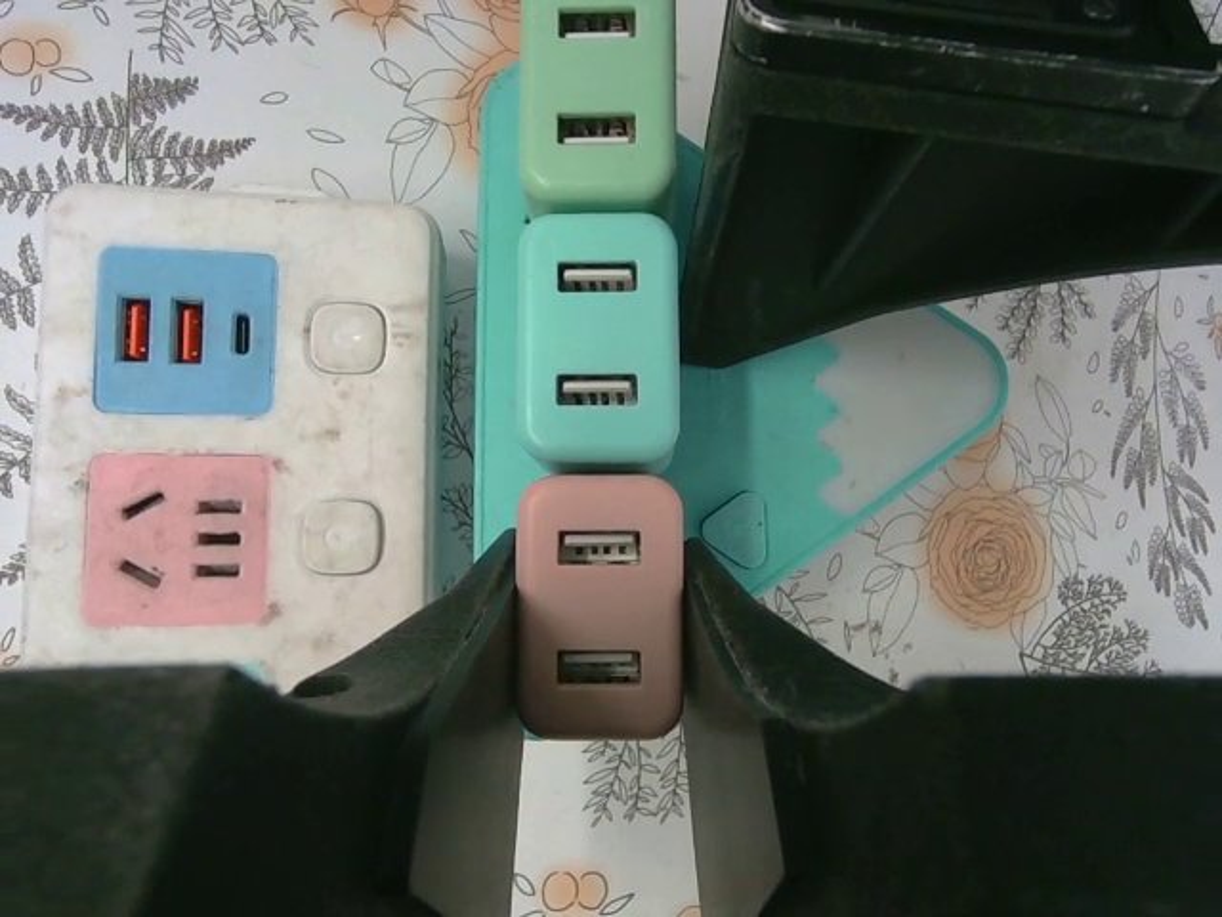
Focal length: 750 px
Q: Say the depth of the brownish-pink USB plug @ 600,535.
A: 11.7 cm
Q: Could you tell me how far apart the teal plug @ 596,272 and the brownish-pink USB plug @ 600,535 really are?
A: 4.1 cm
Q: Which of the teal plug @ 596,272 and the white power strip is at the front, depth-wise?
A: the teal plug
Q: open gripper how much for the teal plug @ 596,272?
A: 2.5 cm
